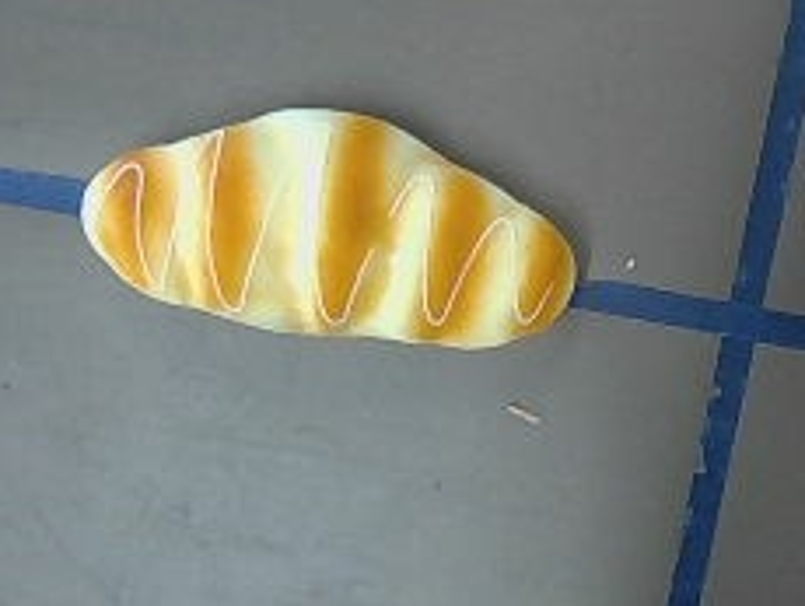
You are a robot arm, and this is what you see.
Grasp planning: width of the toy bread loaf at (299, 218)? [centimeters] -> 5.9 cm
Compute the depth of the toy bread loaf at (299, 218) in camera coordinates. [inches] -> 17.0 in
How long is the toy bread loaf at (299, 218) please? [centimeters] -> 13.0 cm
